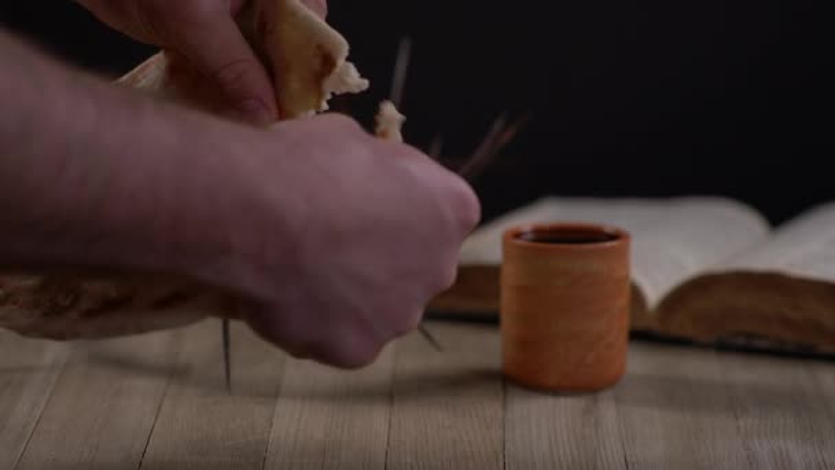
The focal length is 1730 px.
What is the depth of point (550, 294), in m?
0.96
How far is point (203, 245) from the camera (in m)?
0.66
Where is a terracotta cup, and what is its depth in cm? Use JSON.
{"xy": [565, 305], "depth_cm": 95.4}
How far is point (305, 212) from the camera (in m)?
0.67
